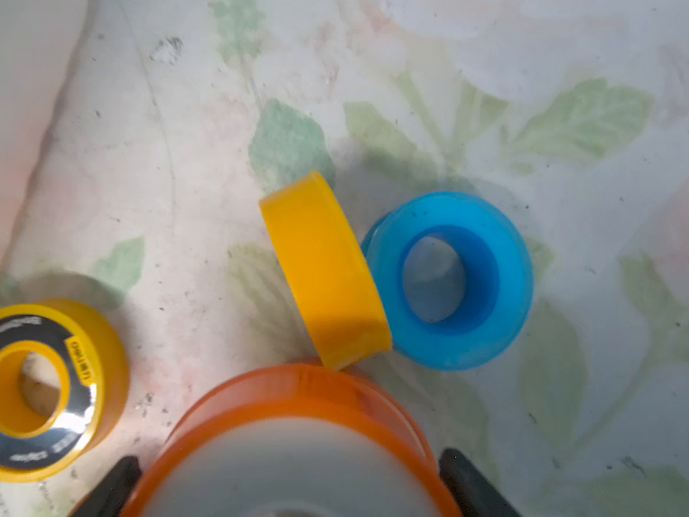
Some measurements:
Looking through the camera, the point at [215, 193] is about 14.7 centimetres away.
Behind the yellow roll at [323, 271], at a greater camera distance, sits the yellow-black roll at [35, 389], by 2.0 centimetres.
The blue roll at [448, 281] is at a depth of 16.0 centimetres.
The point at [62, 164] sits 13.7 centimetres from the camera.
